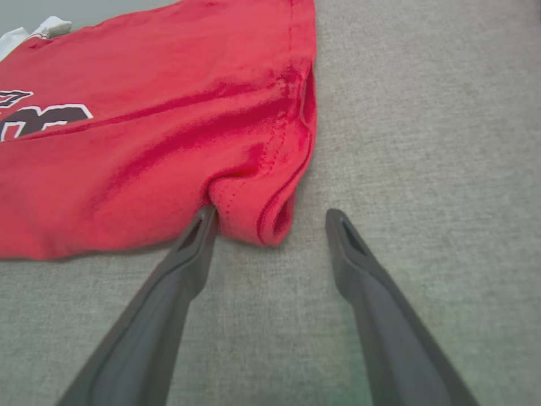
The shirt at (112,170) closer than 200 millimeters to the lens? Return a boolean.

True

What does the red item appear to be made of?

It seems to be made of soft, stitched fabric.

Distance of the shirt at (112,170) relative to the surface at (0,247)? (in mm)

My estimate is 70 millimeters.

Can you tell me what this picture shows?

A red garment with dark, white-outlined lettering lies on a grey surface, with two dark gripper fingers reaching toward its folded edge.

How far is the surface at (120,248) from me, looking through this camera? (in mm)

Somewhere near 120 millimeters.

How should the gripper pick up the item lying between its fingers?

Close the fingers gently on a raised fold and lift slowly so the fabric doesn't slip or snag.

